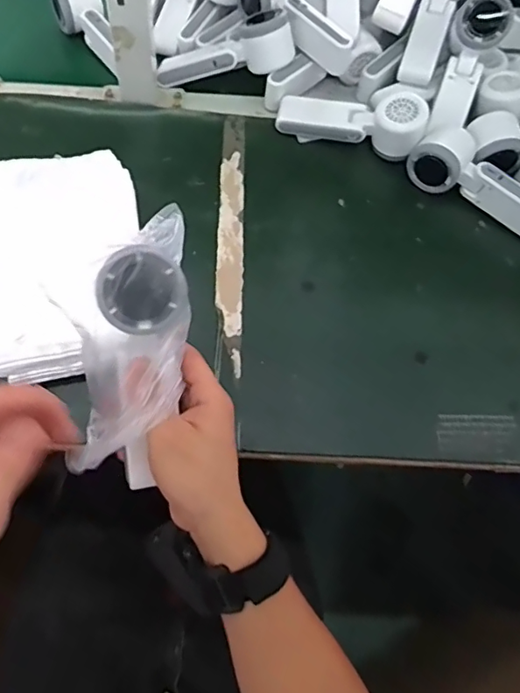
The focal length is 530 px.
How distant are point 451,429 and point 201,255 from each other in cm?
29.7

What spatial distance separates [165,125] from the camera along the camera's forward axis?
0.61 metres

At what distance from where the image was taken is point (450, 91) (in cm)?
61.8

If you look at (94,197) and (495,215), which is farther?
(495,215)

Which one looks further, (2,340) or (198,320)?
(198,320)

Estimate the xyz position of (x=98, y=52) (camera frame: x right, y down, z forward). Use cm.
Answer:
(-20.8, -37.8, 65.6)

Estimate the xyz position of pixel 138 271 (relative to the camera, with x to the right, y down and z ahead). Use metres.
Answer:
(-0.077, -0.048, 0.329)

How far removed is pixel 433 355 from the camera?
54.0 cm

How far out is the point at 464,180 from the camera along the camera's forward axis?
23.64 inches

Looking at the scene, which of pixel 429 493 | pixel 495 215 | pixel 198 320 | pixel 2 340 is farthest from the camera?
pixel 429 493

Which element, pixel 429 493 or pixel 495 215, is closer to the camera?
pixel 495 215

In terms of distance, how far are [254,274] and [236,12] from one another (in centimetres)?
36.7

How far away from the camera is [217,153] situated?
1.979 feet

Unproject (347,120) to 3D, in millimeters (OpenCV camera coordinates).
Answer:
(100, -260, 608)

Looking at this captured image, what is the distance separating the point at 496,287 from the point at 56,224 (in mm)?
459

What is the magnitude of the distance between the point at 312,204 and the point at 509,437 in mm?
309

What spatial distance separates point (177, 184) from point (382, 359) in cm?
29.3

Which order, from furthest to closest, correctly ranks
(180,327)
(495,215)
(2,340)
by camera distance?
(495,215) > (2,340) > (180,327)

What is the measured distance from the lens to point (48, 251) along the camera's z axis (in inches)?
19.54

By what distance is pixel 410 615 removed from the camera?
44.03 inches

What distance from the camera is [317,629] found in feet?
1.28

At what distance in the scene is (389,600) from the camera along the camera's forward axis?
3.988 ft

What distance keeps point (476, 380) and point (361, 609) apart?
0.93 metres
